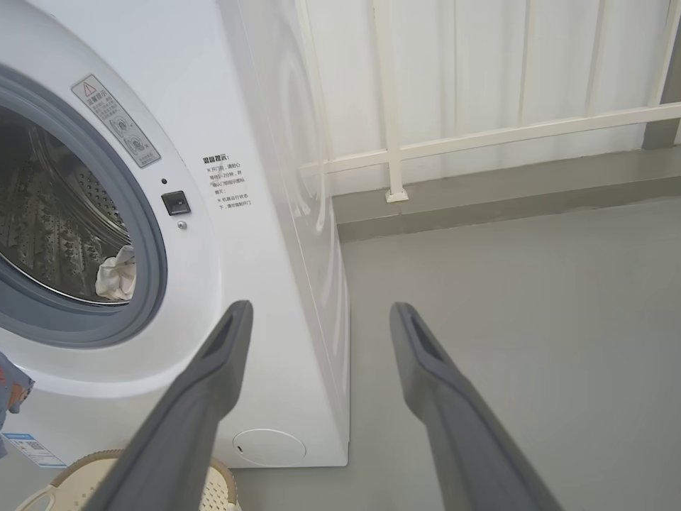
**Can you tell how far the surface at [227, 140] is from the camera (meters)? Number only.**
0.266

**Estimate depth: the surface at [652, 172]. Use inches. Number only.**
38.2

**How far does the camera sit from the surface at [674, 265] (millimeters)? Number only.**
756

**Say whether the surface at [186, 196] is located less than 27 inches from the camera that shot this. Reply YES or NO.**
YES

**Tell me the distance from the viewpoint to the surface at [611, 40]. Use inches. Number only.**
35.4

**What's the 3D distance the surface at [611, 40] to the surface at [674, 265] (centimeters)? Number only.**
58.6

